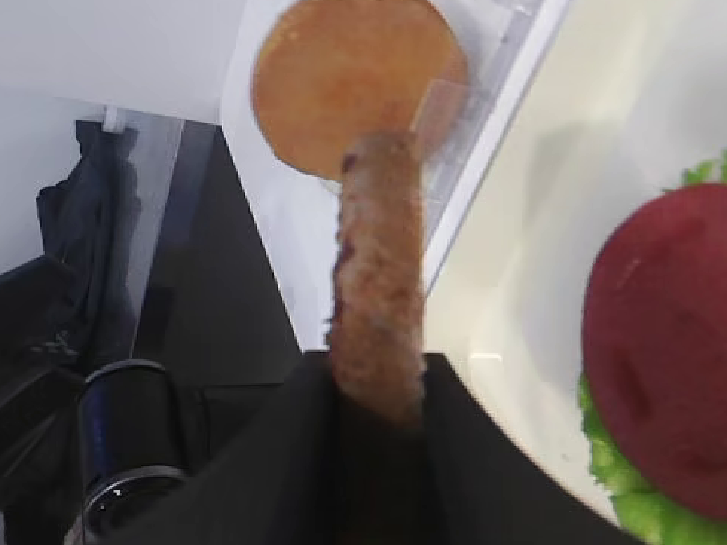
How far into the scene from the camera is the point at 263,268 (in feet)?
1.980

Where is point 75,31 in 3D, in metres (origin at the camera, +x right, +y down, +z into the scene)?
(-0.269, -0.225, 0.681)

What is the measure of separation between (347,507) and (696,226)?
12.3 cm

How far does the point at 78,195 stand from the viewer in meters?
1.335

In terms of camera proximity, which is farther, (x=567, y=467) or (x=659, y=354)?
(x=567, y=467)

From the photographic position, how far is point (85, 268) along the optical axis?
1.309 m

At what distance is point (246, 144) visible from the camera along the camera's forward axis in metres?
0.666

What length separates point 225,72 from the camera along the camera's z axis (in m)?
0.744

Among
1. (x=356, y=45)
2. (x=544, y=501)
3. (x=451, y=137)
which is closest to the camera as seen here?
(x=544, y=501)

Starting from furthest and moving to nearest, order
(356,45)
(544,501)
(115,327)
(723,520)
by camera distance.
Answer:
(115,327), (356,45), (723,520), (544,501)

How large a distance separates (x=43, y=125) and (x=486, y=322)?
1.294 m

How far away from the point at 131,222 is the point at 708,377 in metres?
1.060

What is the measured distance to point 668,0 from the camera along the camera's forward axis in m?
0.229

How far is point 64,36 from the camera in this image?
681 millimetres

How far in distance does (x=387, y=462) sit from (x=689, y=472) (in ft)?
0.368

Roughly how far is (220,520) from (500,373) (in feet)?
0.789

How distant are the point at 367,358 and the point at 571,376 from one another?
17.7 cm

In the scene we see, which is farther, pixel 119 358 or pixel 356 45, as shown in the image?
pixel 119 358

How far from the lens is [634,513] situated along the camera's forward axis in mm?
204

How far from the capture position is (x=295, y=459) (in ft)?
0.272

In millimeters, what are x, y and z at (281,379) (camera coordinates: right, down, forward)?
(-60, 79, 542)

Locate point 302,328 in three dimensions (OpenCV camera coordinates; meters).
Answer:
(-0.042, 0.039, 0.505)

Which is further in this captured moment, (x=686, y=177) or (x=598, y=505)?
(x=598, y=505)
